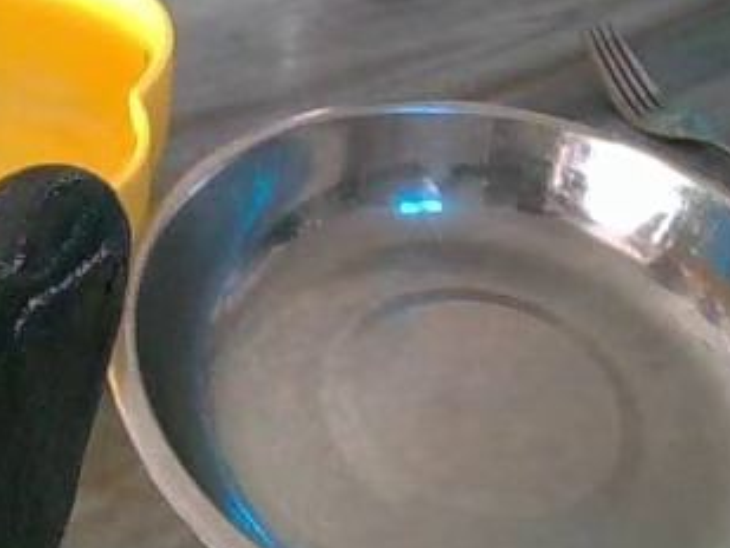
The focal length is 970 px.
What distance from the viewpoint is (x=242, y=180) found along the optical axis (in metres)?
0.228

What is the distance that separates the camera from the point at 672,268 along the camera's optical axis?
0.823 feet

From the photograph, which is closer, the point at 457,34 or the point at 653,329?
the point at 653,329

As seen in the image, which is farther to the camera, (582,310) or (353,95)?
(353,95)

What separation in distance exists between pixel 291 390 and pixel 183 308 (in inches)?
1.18

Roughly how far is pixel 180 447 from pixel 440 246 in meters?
0.096

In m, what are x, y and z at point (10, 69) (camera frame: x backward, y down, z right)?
(-0.250, -0.054, -0.094)

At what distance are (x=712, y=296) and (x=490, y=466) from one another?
78mm

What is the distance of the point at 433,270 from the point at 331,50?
0.126 metres

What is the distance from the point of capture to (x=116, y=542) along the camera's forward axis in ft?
0.607

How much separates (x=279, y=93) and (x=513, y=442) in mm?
149

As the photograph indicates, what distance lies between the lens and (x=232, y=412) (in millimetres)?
203

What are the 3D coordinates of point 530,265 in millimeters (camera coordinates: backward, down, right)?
(-255, -2, 44)

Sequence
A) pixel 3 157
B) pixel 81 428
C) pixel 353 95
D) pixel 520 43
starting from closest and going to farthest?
1. pixel 81 428
2. pixel 3 157
3. pixel 353 95
4. pixel 520 43

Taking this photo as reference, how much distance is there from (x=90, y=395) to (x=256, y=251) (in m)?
0.136

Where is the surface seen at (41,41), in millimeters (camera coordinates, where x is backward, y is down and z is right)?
(-248, -61, -85)

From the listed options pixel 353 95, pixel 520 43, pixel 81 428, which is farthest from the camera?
pixel 520 43

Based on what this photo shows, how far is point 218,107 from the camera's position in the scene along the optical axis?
0.983 ft

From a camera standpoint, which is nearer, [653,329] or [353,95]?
[653,329]

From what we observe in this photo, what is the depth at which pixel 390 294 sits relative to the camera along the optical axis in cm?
24.1

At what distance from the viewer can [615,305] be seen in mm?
248

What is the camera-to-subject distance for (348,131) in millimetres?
247

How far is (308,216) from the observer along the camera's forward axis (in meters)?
0.240
